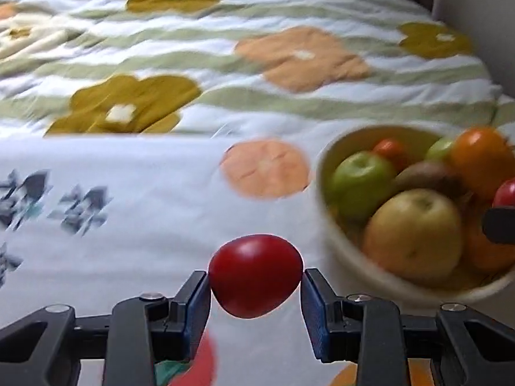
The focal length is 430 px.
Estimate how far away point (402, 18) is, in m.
1.12
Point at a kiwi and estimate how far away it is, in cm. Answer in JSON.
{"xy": [426, 175], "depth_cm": 31.6}
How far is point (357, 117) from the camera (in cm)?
77.4
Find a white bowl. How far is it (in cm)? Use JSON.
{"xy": [403, 289], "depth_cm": 27.5}
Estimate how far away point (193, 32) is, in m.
0.96
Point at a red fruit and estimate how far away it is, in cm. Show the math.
Location: (256, 271)
Opposite edges: (217, 300), (291, 245)
Apparent size = sqrt((291 - 217)**2 + (300 - 245)**2) = 92 px
Actual size ~ 3.2 cm
Distance from the camera = focal length * actual size / apparent size = 430 * 3.2 / 92 = 15.0 cm
